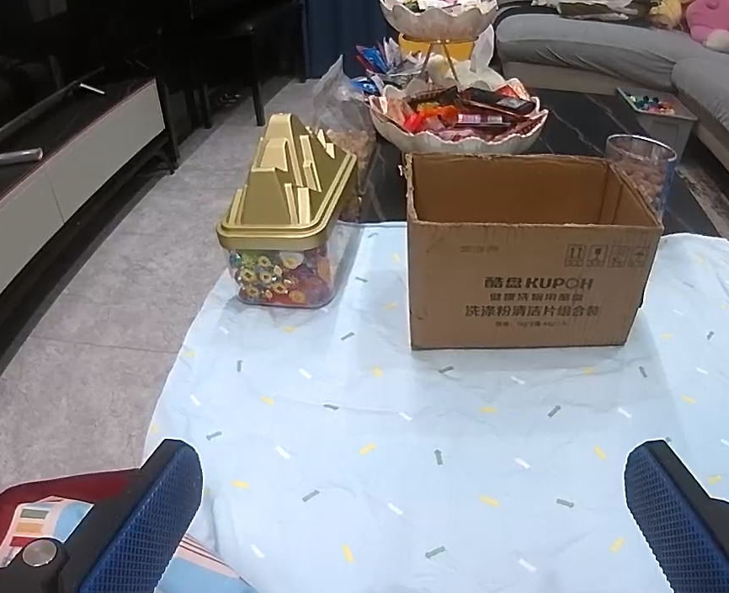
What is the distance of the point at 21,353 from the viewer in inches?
45.78

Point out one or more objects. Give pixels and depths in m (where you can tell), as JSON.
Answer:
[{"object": "open cardboard box", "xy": [528, 254], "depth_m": 0.435}, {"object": "clear candy tub", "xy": [286, 238]}]

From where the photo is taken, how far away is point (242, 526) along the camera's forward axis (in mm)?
383

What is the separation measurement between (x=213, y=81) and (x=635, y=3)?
6.732 ft

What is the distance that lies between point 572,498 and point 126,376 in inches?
39.79

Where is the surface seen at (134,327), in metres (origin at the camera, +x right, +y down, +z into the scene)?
(-0.584, 0.077, 1.217)

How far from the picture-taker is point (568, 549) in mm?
342

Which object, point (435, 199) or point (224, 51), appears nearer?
point (435, 199)

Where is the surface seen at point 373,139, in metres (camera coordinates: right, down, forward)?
(0.013, -0.282, 0.904)

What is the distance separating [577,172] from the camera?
53.0 cm

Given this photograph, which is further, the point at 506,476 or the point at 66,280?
the point at 66,280

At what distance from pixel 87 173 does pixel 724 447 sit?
1.63m

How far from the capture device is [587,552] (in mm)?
337

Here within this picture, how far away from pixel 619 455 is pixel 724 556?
39.1 cm

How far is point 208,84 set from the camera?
2225mm

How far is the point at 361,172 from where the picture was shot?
81.9 cm

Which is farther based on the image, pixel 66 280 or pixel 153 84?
pixel 153 84

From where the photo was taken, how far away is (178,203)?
1.70 meters
